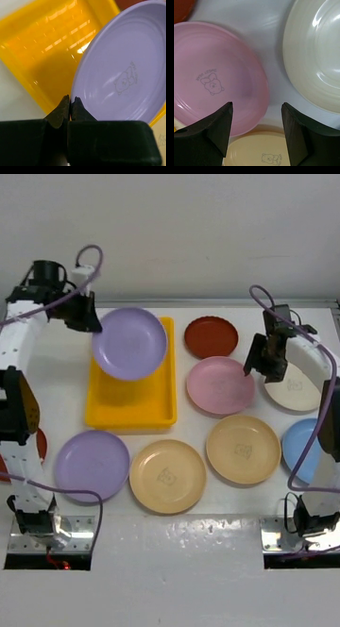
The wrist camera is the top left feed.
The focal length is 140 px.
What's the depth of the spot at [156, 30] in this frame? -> Around 16.5 cm.
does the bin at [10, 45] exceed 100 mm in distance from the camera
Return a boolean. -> True
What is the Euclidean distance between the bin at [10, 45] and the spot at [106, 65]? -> Around 22.9 cm.
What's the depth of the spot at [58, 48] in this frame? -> Around 31.0 cm.
